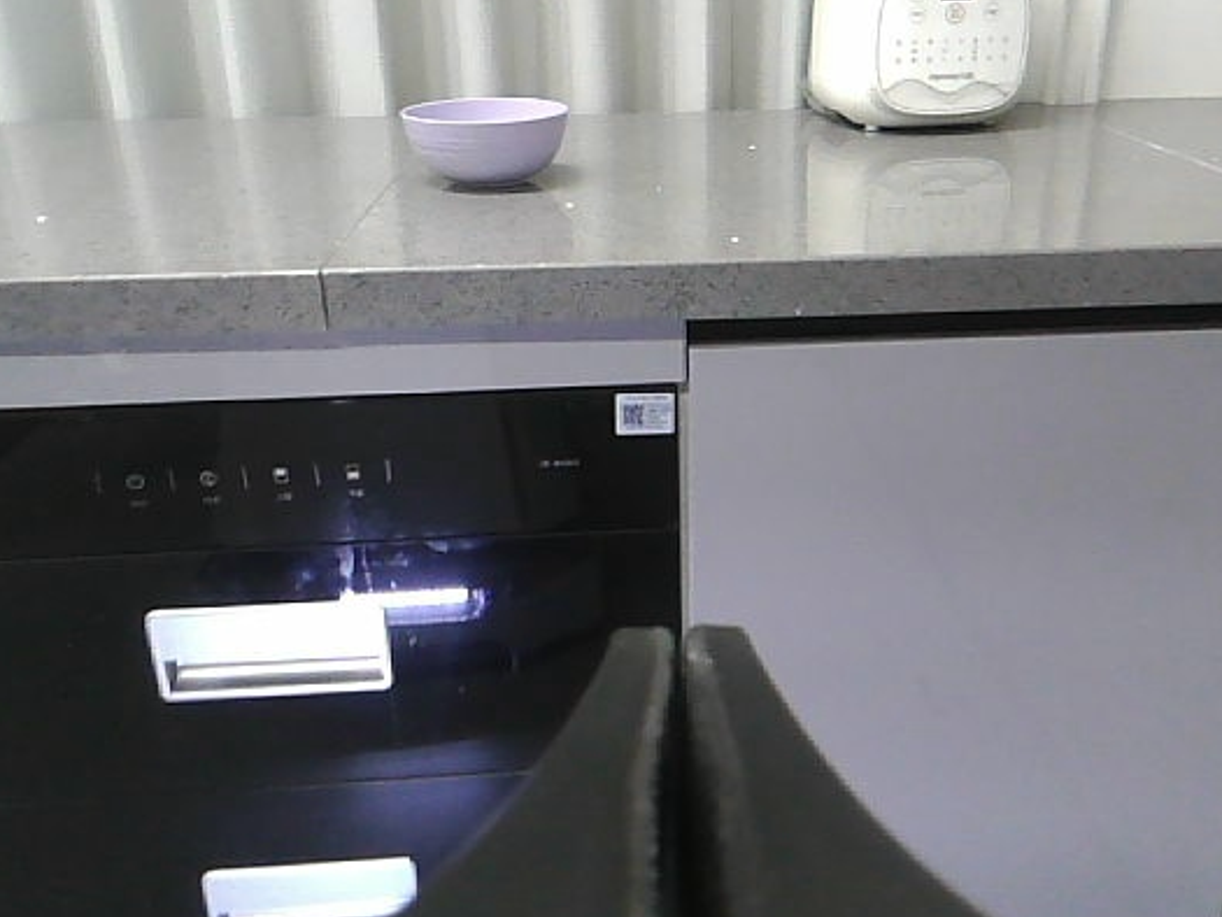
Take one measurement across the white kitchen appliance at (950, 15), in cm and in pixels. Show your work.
Actual span ≈ 21.6 cm
Endpoints: (813, 15), (1029, 15)
Span in the image = 1029 - 813 = 216 px
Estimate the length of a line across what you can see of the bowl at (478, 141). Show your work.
Actual span ≈ 11.5 cm
Endpoints: (410, 141), (559, 141)
Span in the image = 559 - 410 = 149 px
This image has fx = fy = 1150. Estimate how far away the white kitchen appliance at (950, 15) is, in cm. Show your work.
Distance from the camera = focal length × actual span / span in the image = 1150 × 21.6 / 216 = 115.0 cm
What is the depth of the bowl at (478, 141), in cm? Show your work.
Distance from the camera = focal length × actual span / span in the image = 1150 × 11.5 / 149 = 88.8 cm
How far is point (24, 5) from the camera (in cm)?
125.3
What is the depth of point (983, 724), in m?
0.906
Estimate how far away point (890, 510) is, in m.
0.823
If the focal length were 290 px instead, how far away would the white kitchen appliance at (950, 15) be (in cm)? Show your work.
Distance from the camera = focal length × actual span / span in the image = 290 × 21.6 / 216 = 29.0 cm
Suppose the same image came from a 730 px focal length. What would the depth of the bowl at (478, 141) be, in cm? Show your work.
Distance from the camera = focal length × actual span / span in the image = 730 × 11.5 / 149 = 56.3 cm
